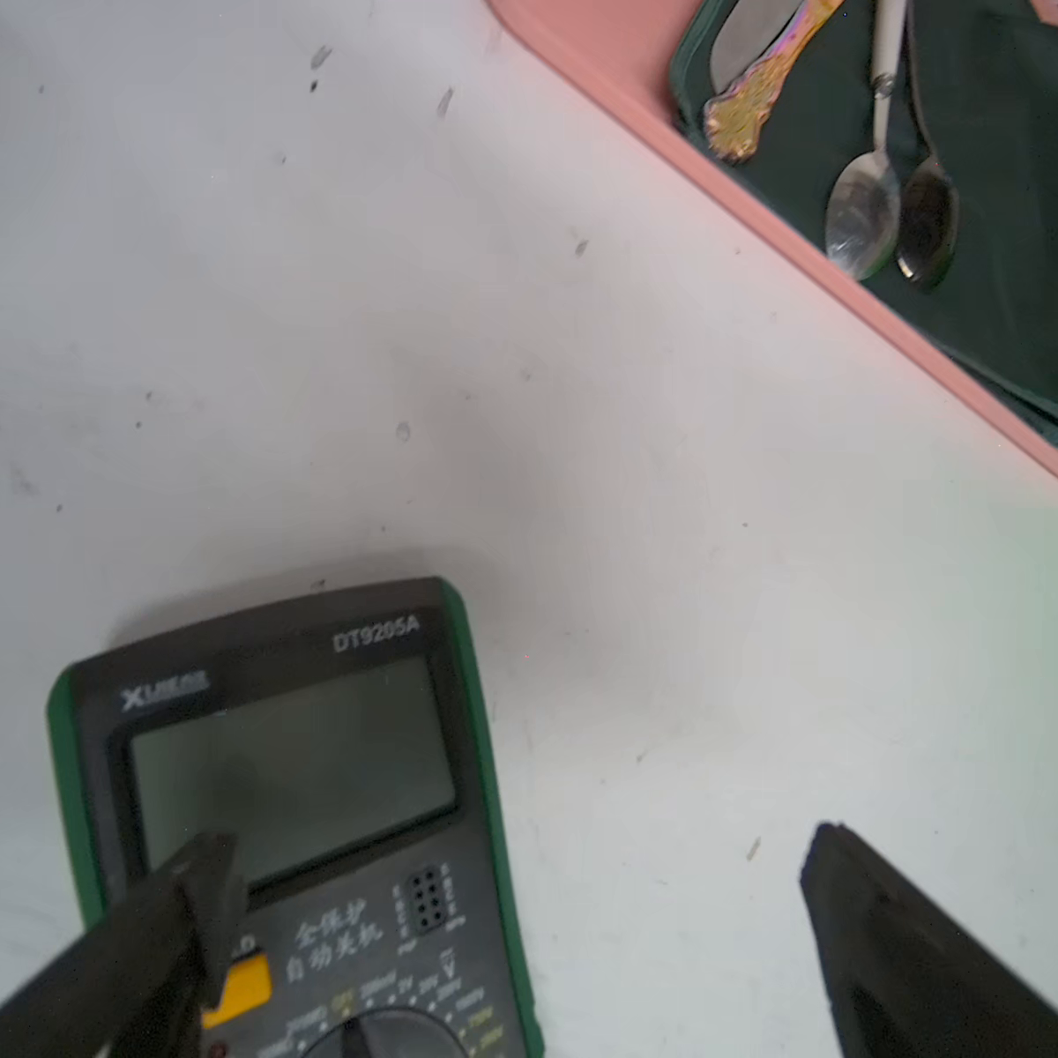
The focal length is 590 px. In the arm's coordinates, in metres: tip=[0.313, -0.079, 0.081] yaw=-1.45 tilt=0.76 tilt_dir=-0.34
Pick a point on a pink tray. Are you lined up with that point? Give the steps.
Pink tray: at (609, 41)
Going straight down, the gripper lands at: (447, 789)
Offset right in the picture ≈ 0.063 m
Offset up in the picture ≈ 0.242 m
Picture right, in the arm's axes = (cos(yaw), sin(yaw)) = (cos(-1.45), sin(-1.45)) = (0.121, -0.993)
Picture up, in the arm's axes = (-sin(yaw), cos(yaw)) = (0.993, 0.121)
Move = offset right × picture right + offset up × picture up = 0.063 × (0.121, -0.993) + 0.242 × (0.993, 0.121) = (0.248, -0.033) m
New position = tip + move = (0.313, -0.079) + (0.248, -0.033) = (0.561, -0.112) m
Distance to move = √(0.248² + (-0.033)²) = 0.250 m
Lined up (within 0.02 m)? 0.250 ≥ 0.02, so no
